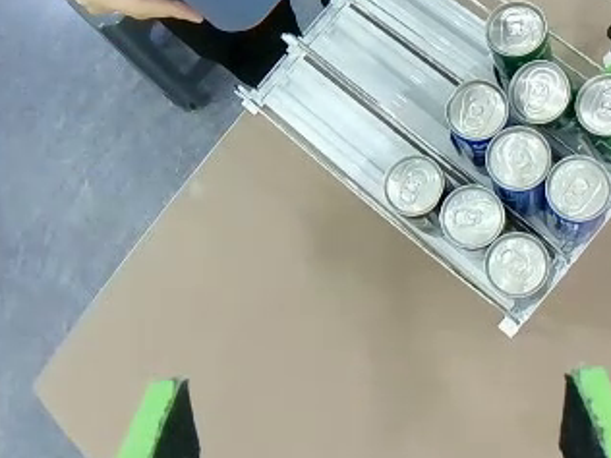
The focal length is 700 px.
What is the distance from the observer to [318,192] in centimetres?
71.9

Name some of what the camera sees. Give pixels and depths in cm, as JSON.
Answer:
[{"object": "table", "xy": [339, 455], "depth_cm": 67.5}, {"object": "lanes", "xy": [378, 41], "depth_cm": 71.6}]

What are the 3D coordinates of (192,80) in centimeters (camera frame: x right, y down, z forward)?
(-29.6, -37.9, 175.2)

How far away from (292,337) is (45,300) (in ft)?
4.57

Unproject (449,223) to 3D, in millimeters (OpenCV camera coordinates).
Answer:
(115, -4, 547)

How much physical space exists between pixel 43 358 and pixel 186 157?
707 mm

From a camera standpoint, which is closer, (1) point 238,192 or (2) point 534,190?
(2) point 534,190

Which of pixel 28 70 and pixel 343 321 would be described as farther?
pixel 28 70

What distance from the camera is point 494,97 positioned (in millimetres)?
533

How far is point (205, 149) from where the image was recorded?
1.80 metres

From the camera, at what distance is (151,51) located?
5.197ft

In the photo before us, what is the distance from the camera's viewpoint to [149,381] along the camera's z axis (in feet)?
2.48

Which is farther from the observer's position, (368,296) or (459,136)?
(368,296)

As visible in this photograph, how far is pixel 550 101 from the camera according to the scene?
51.2 cm

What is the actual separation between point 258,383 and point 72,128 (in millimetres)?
1464

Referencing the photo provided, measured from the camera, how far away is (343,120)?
2.357 feet

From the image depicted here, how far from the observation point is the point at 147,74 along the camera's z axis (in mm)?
1651

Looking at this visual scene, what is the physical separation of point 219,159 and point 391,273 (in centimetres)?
23.2
